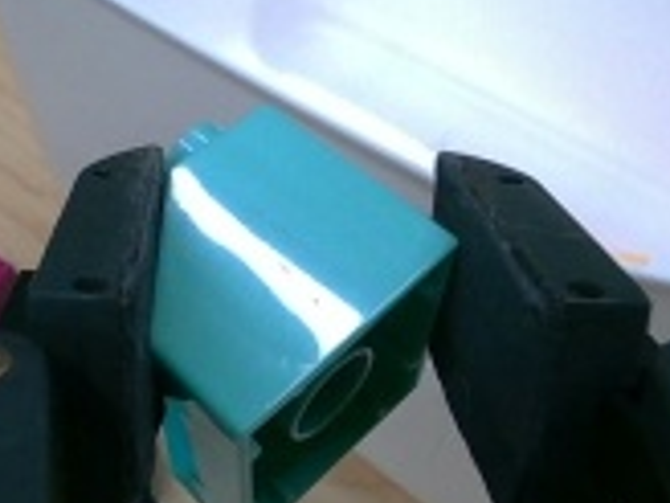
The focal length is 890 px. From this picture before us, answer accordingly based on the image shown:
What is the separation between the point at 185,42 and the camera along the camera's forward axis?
0.606 ft

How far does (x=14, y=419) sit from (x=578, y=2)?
0.31m

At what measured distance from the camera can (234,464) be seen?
8.7cm

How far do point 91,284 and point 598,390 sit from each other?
0.145 feet

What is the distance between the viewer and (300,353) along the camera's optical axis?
88mm

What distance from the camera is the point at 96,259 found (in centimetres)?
7.8

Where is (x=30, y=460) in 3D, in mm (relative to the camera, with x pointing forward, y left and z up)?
(59, 21, -14)

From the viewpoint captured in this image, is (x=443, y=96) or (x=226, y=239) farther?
(x=443, y=96)

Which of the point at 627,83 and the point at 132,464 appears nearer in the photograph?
the point at 132,464

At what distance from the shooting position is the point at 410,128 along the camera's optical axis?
375mm

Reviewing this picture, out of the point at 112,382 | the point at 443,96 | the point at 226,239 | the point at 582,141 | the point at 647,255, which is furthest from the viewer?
the point at 443,96

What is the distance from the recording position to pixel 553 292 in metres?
0.08

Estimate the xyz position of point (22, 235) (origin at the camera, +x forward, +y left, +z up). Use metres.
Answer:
(0.345, 0.126, 0.006)

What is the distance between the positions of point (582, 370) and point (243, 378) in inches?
1.20

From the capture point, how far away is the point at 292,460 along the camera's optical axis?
0.10m

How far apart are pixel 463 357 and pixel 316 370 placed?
0.056ft

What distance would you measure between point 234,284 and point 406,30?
1.043 feet

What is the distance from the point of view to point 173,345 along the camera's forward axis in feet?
0.29

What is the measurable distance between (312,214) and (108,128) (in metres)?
0.17

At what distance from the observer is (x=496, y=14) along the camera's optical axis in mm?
357

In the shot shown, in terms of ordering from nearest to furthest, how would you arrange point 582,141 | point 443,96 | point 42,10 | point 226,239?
point 226,239 < point 42,10 < point 582,141 < point 443,96

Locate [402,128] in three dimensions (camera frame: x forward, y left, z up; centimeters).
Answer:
(37.5, -2.7, 5.2)

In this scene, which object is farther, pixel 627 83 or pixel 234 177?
pixel 627 83
